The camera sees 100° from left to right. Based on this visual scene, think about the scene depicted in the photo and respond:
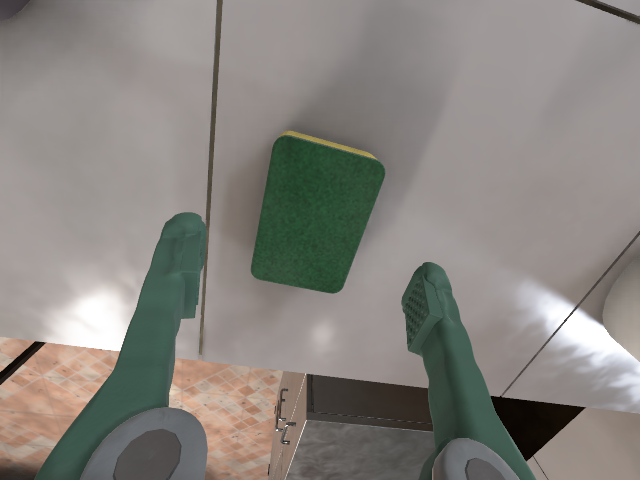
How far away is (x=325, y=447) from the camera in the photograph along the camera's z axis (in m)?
0.861

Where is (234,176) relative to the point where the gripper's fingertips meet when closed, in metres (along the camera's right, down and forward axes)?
(-0.054, -0.054, 0.046)

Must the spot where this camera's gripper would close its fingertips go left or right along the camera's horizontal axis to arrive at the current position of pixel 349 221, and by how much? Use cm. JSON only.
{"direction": "right", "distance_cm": 2.2}

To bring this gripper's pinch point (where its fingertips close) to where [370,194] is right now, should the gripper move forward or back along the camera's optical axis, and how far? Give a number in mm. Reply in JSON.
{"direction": "forward", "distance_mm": 22}

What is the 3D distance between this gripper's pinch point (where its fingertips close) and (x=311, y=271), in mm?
46

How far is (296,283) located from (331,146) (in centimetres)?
9.1

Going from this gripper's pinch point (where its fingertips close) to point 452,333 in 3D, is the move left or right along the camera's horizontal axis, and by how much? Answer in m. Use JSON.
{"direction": "right", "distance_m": 0.052}

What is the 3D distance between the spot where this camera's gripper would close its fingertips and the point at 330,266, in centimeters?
4.5

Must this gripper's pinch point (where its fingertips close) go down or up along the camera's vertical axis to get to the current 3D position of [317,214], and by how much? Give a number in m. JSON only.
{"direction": "up", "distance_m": 0.027}

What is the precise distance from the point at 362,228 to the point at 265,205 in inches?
2.38

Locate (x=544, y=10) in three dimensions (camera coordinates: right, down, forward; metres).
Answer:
(0.122, -0.125, 0.147)

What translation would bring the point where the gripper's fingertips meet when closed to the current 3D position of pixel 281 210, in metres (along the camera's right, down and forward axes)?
(-0.019, -0.029, 0.024)

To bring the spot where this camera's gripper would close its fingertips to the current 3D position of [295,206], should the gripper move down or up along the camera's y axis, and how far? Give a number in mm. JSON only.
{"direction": "up", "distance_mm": 31}

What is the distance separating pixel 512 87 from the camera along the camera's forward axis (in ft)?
0.537

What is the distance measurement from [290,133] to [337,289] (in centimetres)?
10.5

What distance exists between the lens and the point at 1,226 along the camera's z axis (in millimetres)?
190

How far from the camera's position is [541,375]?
29.2 cm

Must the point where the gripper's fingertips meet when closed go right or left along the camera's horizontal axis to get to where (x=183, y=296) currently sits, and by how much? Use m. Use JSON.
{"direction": "left", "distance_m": 0.043}

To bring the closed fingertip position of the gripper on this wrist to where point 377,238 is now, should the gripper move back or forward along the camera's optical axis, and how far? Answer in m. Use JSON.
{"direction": "forward", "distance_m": 0.072}

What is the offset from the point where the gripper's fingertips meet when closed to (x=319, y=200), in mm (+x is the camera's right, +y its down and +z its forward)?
(3, -34, 22)
